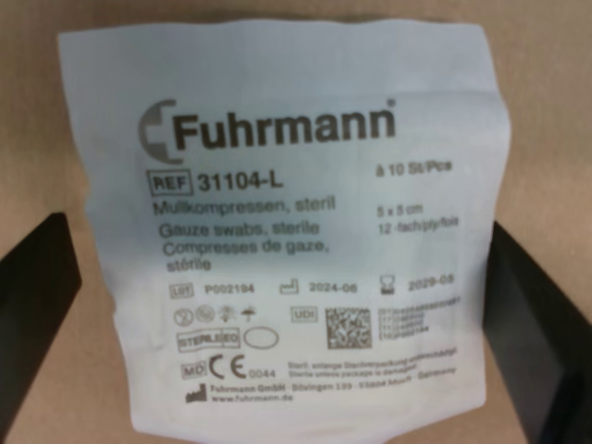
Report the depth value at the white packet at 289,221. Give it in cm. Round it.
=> 10 cm.
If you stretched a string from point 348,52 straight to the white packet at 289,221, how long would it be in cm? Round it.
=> 3 cm.
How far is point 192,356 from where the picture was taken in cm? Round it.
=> 11 cm.
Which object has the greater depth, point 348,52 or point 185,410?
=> Point 185,410.
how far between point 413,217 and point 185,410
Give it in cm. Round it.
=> 6 cm.
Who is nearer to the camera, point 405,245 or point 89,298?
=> Point 405,245.
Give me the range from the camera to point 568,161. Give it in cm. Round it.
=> 12 cm.
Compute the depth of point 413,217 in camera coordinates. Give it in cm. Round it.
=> 10 cm.
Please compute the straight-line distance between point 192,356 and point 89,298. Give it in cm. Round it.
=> 4 cm.
